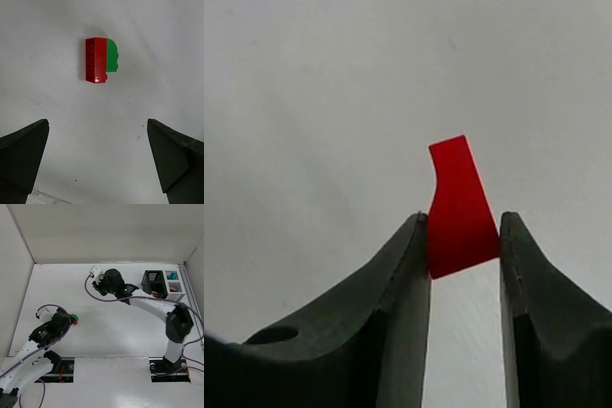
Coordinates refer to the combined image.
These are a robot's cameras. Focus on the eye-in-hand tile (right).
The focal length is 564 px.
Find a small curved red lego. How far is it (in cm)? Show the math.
Location: (460, 204)
Edges: (432, 143), (468, 268)
Span in pixels = sqrt((468 - 432)**2 + (268 - 143)**2) = 130 px
Real span ~ 3.4 cm
Depth = focal length * real span / span in pixels = 564 * 3.4 / 130 = 14.8 cm
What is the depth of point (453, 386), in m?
0.302
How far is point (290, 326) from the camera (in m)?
0.078
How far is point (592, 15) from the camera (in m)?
0.357
